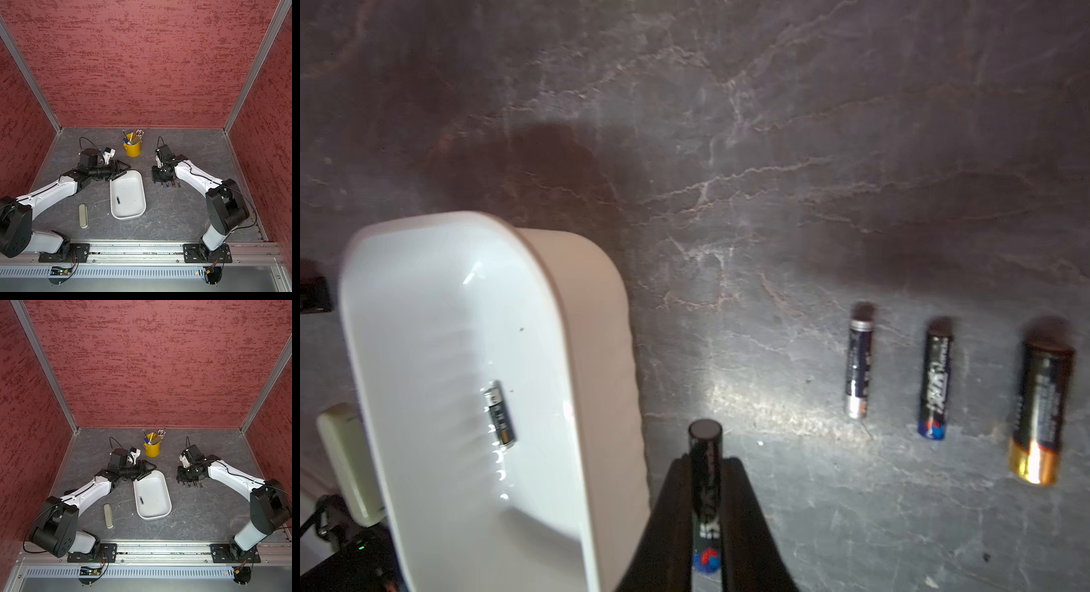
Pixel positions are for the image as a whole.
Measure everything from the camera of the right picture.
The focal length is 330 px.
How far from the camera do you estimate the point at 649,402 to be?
20.2 centimetres

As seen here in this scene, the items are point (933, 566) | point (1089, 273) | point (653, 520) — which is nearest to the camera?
point (653, 520)

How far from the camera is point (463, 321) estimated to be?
23.7 centimetres

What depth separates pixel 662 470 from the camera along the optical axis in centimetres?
20.7

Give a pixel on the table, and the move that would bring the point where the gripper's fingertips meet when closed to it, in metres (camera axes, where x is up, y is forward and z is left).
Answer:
[748,205], offset (0.089, 0.062, -0.023)

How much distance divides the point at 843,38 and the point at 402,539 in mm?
352

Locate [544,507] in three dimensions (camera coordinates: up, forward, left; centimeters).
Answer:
(-14.8, 25.6, 11.3)

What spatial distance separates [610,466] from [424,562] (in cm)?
17.7

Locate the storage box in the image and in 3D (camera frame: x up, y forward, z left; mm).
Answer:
[595,308], at (-5, 150, 45)

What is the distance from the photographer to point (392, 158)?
258 mm

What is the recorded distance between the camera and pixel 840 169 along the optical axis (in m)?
0.140

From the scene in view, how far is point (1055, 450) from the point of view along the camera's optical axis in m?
0.118

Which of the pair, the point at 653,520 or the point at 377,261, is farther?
the point at 377,261

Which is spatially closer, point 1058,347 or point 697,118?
point 1058,347

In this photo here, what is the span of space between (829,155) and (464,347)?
0.258m

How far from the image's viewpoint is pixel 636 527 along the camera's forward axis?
0.184 m

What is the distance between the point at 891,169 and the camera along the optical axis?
13.3cm

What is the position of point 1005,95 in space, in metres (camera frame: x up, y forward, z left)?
(0.067, 0.115, -0.112)

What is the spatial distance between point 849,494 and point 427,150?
1.105ft
